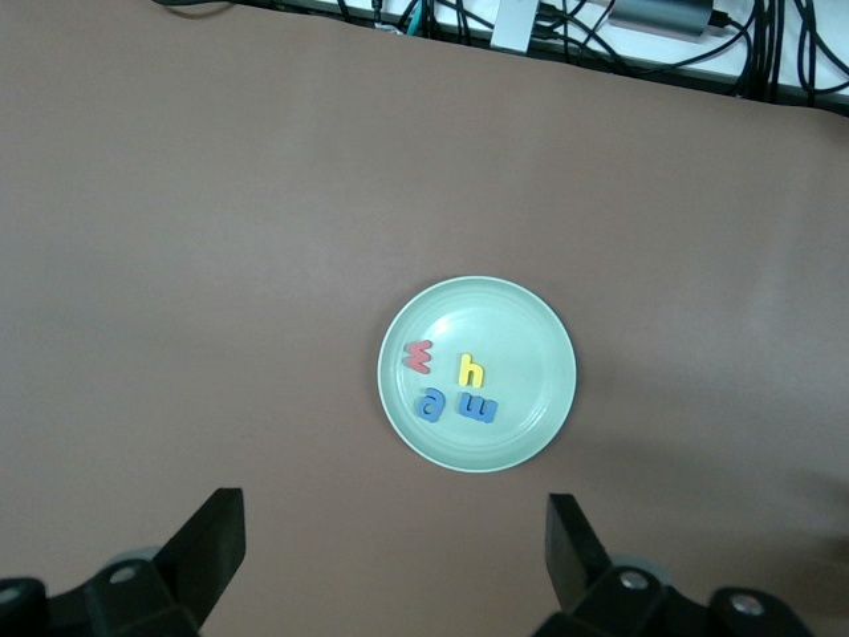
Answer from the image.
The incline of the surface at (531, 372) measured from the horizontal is 4 deg.
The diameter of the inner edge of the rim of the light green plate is 18.8 cm.
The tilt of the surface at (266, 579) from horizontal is 0 deg.
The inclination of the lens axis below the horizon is 85 deg.
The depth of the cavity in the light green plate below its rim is 2.0 cm.
